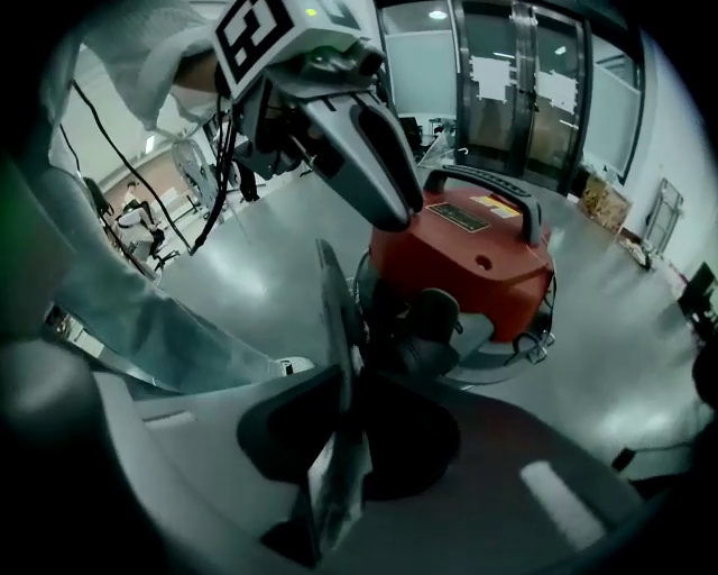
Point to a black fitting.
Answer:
(432, 319)

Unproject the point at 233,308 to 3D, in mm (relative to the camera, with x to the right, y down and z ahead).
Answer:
(-643, 139, 760)

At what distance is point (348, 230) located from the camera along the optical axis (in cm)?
105.3

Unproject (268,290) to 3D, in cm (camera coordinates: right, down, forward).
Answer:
(-45.6, 4.5, 80.9)

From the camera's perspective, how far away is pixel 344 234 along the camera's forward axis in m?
1.034

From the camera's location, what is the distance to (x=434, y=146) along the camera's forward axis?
1.665 m

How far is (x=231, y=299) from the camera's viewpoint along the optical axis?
2.646 ft

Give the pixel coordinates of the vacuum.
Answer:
(472, 247)

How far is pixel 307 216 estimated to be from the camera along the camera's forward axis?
1.297 m

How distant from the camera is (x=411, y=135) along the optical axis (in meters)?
2.017

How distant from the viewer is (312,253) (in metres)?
0.965

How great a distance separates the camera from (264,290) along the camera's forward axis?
32.06 inches
